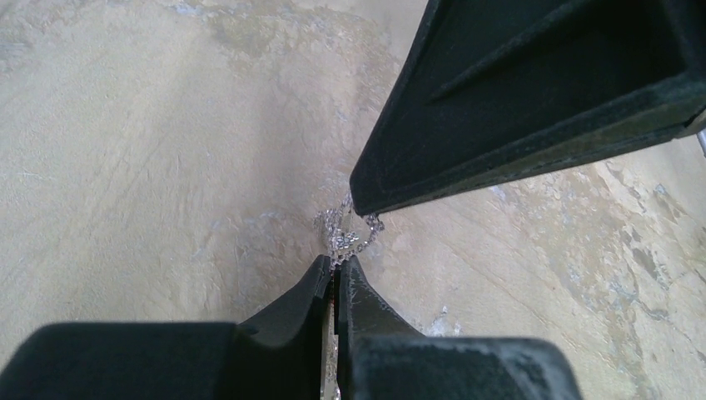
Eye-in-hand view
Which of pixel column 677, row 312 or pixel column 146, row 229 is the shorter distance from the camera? pixel column 146, row 229
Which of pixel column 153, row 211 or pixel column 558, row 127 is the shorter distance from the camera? pixel column 558, row 127
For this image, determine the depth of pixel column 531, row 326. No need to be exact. ~203 mm
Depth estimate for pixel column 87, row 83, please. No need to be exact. ~213 mm
